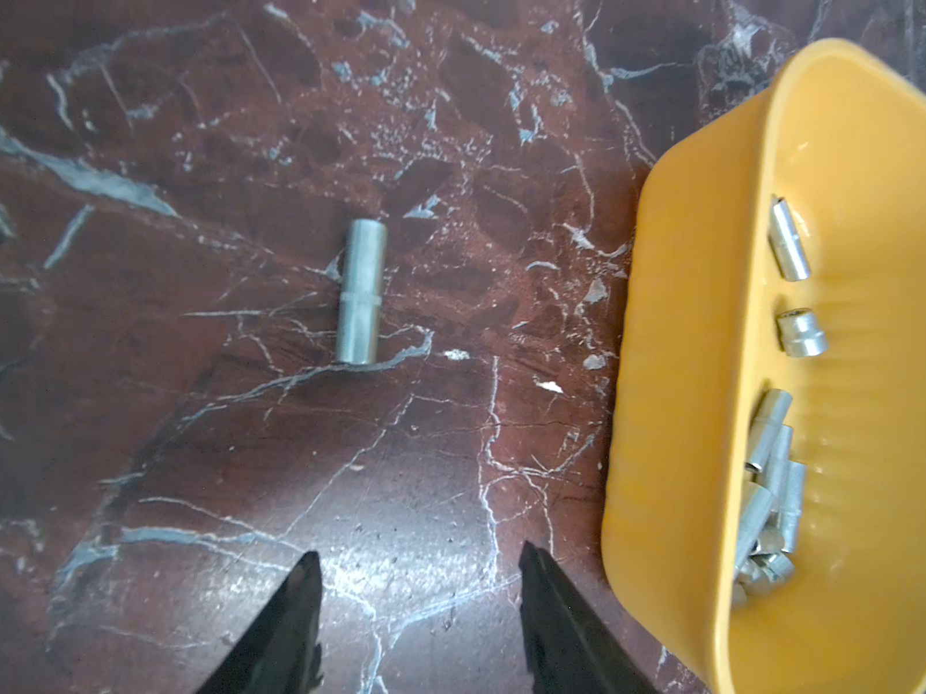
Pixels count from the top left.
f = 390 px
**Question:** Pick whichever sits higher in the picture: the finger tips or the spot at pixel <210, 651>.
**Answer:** The finger tips.

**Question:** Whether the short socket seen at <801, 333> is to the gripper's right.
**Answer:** Yes.

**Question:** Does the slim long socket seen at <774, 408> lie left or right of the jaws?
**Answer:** Right.

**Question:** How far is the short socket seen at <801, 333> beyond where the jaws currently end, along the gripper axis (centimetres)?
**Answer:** 13.9 centimetres.

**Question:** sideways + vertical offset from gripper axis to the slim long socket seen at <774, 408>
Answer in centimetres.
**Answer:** 19.8 centimetres right, 4.1 centimetres down.

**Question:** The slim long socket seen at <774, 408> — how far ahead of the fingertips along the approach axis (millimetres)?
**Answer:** 118 millimetres.

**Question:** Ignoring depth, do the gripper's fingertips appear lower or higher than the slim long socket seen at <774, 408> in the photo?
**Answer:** Lower.

